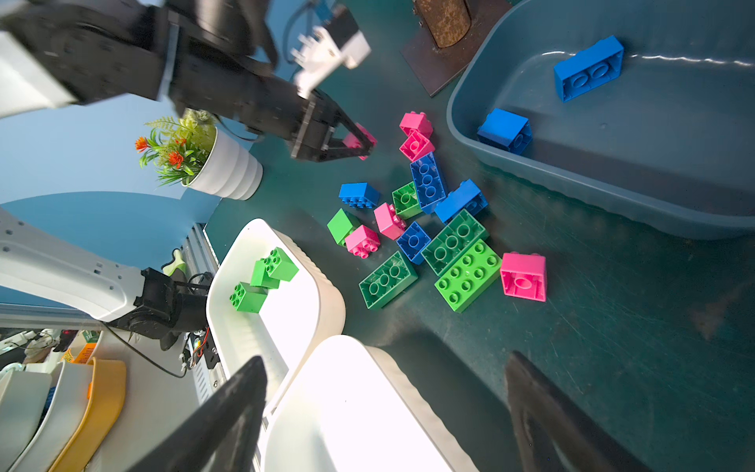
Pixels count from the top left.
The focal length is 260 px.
1. Left or right: which lateral move takes the gripper toward the small pink brick at (523, 268)?
Right
2. Lateral avoidance of the blue brick at (586, 71): which direction should the gripper move?
Left
3. quick one: does the green lego at (394, 276) move right or left to get to the blue brick at (586, 71)?
Right
4. On screen, must the small pink brick at (523, 268) move down or up to reach the blue brick at (586, 71)?
Up
5. Looking at this image, if the gripper moves 24 centimetres forward, will the fingertips travel beyond the green lego at (394, 276)? (Y/N)
Y
6. Is the green lego at (394, 276) down or up from the blue brick at (586, 71), going by the image?
Down
